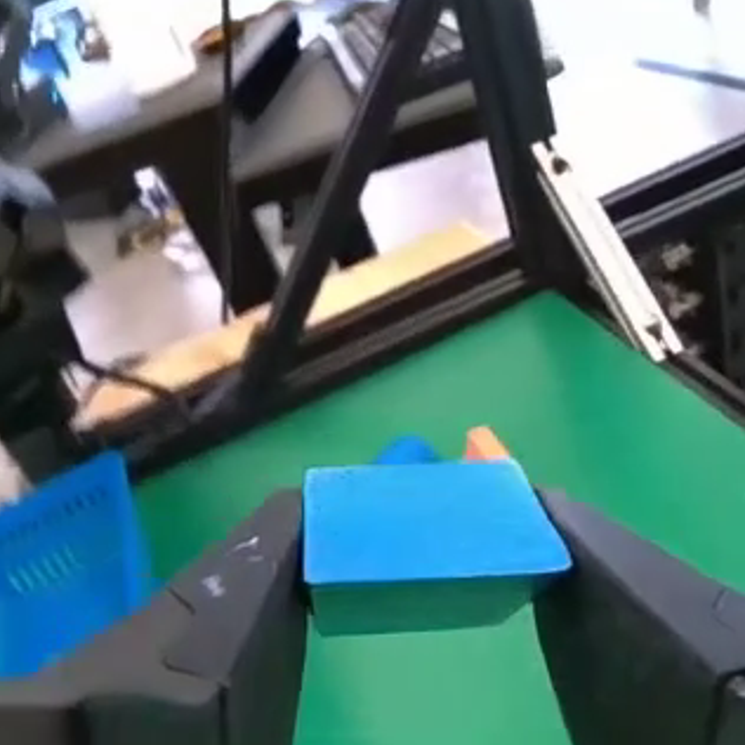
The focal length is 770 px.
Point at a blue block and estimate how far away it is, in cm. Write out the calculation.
Position in the image: (432, 541)
Endpoints: (306, 552), (560, 540)
Size in pixels = sqrt((560 - 306)^2 + (552 - 540)^2) = 254 px
Real size ≈ 3.1 cm
Distance from the camera = focal length * real size / size in pixels = 770 * 3.1 / 254 = 9.4 cm
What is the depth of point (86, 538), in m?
0.443
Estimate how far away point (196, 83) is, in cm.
80.7
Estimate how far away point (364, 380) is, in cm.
51.1
